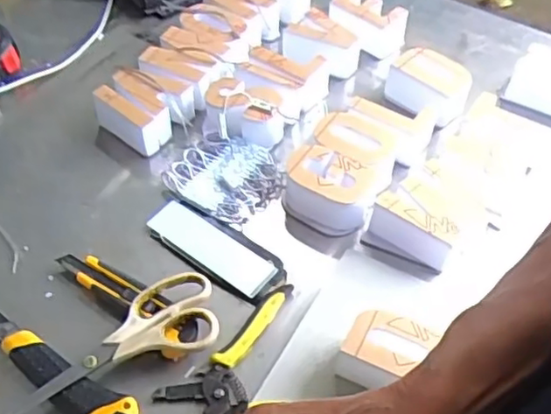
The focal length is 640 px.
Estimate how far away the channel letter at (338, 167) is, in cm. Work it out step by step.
Edges: (367, 119), (302, 223)
Real span ~ 12.4 cm
Span in the image = sqrt((367 - 302)**2 + (223 - 119)**2) = 123 px
Depth = focal length * real span / span in the image = 640 * 12.4 / 123 = 64.5 cm
